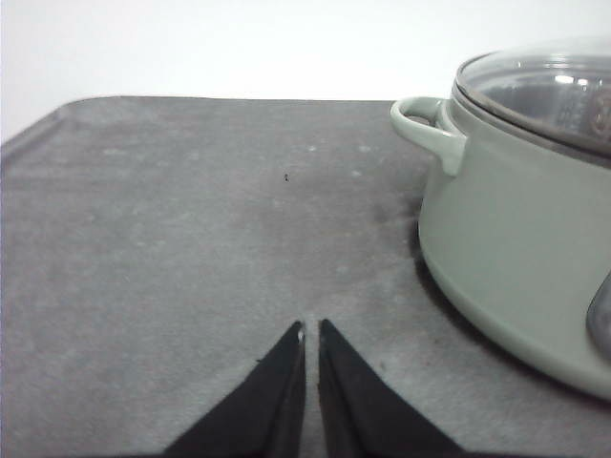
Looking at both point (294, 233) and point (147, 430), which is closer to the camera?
point (147, 430)

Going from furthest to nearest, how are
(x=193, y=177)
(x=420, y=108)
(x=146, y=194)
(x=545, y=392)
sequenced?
1. (x=193, y=177)
2. (x=146, y=194)
3. (x=420, y=108)
4. (x=545, y=392)

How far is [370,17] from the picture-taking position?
660 millimetres

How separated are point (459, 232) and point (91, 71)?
2.136ft

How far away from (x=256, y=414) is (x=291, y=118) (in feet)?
1.953

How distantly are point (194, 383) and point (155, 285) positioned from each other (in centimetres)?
9.7

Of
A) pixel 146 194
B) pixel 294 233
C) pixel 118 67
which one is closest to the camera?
pixel 294 233

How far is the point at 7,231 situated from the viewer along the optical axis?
37.3 centimetres

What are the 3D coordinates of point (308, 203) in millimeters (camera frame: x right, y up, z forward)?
(-9, 24, 426)

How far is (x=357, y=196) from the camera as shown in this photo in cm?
44.2

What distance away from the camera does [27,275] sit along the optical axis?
12.79 inches

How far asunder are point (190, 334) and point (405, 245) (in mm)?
188

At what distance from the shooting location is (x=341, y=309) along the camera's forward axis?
0.301 m

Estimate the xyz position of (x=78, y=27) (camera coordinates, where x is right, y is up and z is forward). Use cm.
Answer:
(-35.3, 29.7, 64.2)

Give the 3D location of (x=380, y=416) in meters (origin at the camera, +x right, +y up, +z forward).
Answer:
(0.012, -0.035, 0.080)

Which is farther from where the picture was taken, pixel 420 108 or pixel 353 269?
pixel 353 269

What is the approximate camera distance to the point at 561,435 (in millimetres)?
225

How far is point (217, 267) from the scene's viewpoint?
13.33 inches

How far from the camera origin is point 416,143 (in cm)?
25.6

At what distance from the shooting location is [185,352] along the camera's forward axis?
26.7 cm

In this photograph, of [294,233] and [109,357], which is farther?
[294,233]

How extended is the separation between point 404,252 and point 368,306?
0.076 m

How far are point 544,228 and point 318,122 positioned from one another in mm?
465
